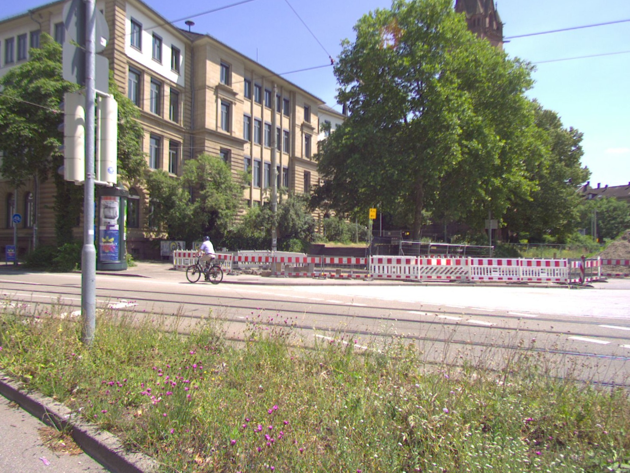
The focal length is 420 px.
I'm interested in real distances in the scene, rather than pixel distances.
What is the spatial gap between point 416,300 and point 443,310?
6.41 ft

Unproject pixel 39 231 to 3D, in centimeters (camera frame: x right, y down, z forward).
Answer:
(-2160, -34, 3117)

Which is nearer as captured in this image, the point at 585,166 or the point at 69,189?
the point at 69,189

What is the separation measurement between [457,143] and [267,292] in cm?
2072

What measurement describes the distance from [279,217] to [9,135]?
15.2 metres

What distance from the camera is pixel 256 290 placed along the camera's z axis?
14.7 m

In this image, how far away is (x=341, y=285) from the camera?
17066 mm

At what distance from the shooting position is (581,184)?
1692 inches

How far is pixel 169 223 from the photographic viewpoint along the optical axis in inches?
1200

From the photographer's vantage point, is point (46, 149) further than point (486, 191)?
No

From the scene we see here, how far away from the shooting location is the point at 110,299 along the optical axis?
11.0 metres

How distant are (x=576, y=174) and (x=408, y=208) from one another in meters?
13.8

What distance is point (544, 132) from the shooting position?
3416cm

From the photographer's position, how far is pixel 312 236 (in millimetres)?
48517

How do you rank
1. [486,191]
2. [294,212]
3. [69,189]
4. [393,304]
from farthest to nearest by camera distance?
[486,191] > [294,212] > [69,189] > [393,304]

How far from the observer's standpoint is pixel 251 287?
15.9 m

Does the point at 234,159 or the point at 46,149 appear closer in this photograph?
the point at 46,149

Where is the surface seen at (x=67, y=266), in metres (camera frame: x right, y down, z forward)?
(-13.47, 1.59, 21.76)

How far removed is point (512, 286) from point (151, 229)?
24453 mm

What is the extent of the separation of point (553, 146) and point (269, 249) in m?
26.7

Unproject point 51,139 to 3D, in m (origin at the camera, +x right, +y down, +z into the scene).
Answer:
(-12.49, -4.48, 18.87)

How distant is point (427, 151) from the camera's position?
28618mm

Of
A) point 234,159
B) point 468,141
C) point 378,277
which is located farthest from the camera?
point 234,159
